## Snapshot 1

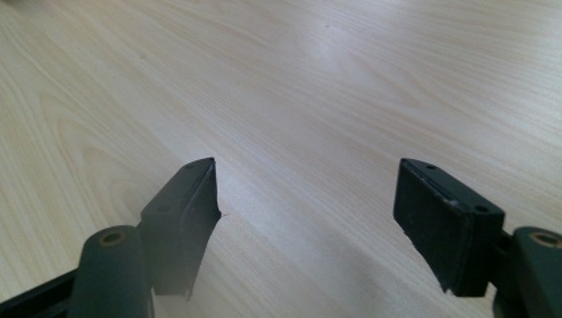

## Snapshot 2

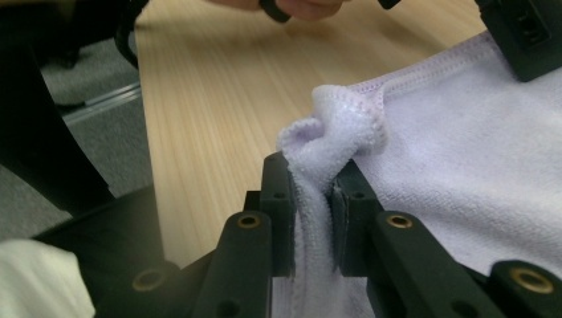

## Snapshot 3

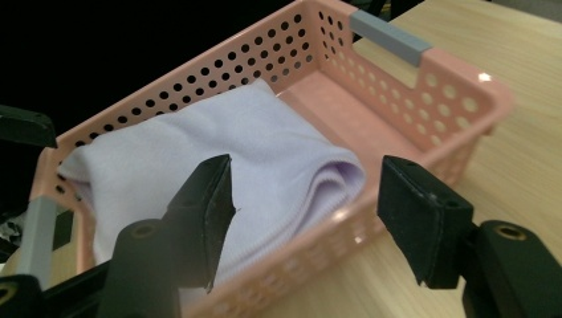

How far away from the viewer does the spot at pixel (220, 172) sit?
About 90 millimetres
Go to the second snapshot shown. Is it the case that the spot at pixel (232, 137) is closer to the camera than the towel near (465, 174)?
No
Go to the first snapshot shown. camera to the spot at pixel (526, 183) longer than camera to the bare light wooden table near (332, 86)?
No
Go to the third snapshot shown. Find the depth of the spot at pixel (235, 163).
About 243 millimetres
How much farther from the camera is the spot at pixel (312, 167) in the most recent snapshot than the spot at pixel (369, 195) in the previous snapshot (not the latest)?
132 millimetres
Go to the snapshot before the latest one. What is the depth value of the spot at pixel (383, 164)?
About 109 millimetres
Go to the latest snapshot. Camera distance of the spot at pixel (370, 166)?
About 243 millimetres
